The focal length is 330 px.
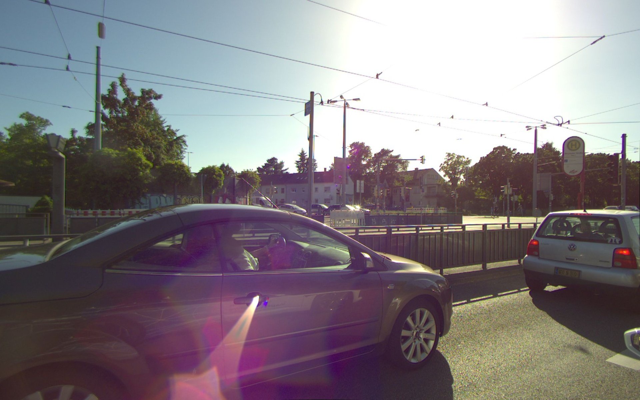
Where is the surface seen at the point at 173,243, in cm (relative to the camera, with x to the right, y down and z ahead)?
(-149, 39, 328)

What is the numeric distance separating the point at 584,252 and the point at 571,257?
19 centimetres

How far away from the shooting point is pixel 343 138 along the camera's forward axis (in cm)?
3491

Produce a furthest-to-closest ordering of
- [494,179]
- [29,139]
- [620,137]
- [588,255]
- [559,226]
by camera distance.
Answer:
[494,179] > [29,139] > [620,137] > [559,226] > [588,255]

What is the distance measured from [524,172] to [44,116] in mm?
72739

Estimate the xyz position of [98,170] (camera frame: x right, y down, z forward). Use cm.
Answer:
(-1297, -180, 1898)

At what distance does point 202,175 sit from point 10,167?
26.5 m

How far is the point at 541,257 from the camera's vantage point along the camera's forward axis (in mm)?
5508

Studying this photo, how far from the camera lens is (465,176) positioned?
219 ft

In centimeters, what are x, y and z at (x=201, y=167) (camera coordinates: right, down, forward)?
(-885, -249, 2410)

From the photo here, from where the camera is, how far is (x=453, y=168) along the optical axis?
7431 centimetres

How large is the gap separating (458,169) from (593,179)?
27.6m

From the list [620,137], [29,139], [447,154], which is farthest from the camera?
[447,154]

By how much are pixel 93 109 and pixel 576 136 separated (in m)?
23.7

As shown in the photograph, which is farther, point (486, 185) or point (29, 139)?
point (486, 185)

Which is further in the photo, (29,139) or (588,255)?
(29,139)

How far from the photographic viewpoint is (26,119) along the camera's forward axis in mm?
36222

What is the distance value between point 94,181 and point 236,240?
20.2m

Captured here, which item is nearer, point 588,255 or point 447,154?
point 588,255

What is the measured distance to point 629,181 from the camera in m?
76.9

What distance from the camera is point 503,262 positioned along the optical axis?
781 cm

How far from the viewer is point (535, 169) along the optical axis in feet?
194

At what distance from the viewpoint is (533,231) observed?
5764 millimetres
